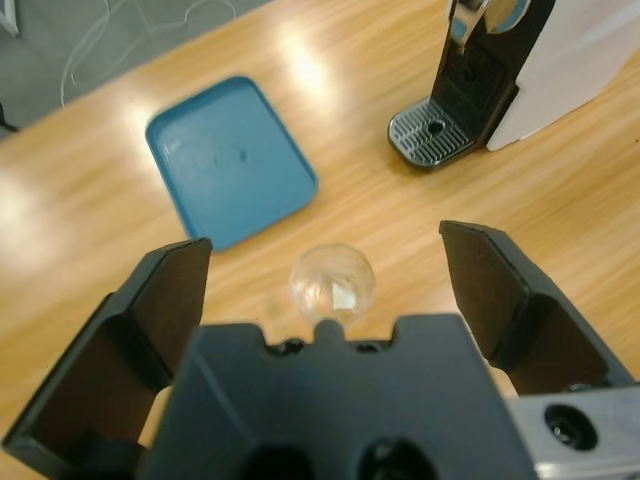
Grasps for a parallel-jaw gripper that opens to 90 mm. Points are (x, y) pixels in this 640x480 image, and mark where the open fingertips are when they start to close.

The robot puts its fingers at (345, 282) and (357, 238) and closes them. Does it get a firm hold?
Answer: Yes

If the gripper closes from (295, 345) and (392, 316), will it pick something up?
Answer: No

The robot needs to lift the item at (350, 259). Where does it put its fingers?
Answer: [[337, 279], [345, 236]]

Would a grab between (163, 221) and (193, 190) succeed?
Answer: Yes

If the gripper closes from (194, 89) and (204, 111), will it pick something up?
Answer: Yes

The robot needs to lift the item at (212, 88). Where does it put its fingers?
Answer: [[161, 193], [180, 183]]

